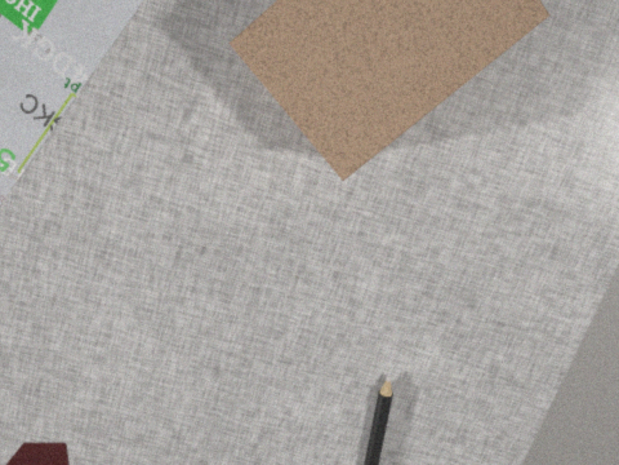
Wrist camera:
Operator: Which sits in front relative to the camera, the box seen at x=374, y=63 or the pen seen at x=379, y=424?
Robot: the box
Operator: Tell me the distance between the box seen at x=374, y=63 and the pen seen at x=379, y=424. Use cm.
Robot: 25.6 centimetres
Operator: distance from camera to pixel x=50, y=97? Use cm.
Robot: 38.6 centimetres
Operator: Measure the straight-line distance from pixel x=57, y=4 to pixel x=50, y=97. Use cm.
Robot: 5.5 centimetres
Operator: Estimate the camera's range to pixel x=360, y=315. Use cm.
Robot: 42.8 centimetres
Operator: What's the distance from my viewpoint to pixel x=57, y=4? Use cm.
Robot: 37.0 centimetres
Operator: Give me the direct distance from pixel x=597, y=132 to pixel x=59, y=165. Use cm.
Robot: 34.2 centimetres
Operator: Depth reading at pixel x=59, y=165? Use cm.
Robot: 39.9 centimetres
